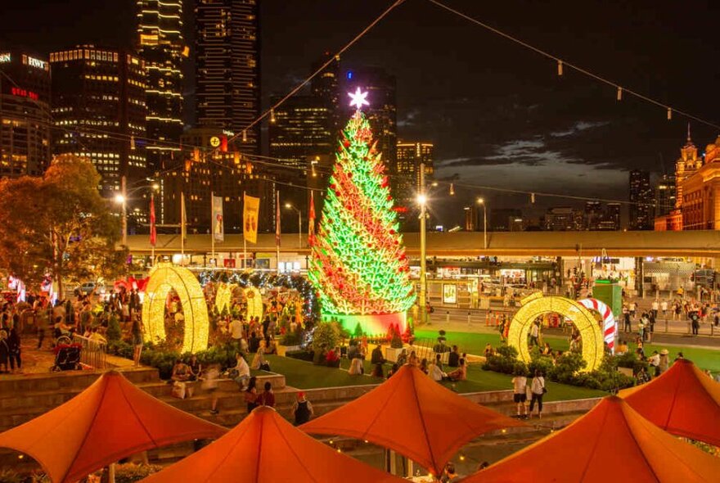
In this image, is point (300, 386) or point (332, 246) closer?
point (300, 386)

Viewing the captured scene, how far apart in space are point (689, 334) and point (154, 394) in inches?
1066

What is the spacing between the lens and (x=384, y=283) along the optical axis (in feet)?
85.1

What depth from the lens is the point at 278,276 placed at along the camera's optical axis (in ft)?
130

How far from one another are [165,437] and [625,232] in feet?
157

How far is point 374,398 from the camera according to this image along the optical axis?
32.3 feet

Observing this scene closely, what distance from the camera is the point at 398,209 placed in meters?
26.8

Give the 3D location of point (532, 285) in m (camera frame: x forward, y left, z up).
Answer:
(55.62, -14.64, -3.72)

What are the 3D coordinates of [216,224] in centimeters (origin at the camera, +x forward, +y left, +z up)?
(3706, 814, 95)

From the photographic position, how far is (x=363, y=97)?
84.3 ft

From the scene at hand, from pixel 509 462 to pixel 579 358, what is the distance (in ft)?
46.2

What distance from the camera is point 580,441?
23.1ft

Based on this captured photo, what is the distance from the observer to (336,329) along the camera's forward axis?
22078mm

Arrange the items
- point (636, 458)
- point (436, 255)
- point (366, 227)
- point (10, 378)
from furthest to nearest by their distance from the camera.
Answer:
point (436, 255)
point (366, 227)
point (10, 378)
point (636, 458)

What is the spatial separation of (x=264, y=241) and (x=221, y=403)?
44147 mm

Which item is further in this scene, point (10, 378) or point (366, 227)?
point (366, 227)

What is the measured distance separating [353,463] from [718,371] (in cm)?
2002

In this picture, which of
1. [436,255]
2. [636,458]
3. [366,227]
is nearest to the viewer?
[636,458]

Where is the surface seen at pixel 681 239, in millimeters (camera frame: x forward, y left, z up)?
(49000, -24054, 153)

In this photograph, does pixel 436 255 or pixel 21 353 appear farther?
pixel 436 255

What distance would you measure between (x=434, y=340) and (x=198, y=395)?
47.9ft

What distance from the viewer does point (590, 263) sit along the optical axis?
65.2 metres

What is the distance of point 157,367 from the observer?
652 inches
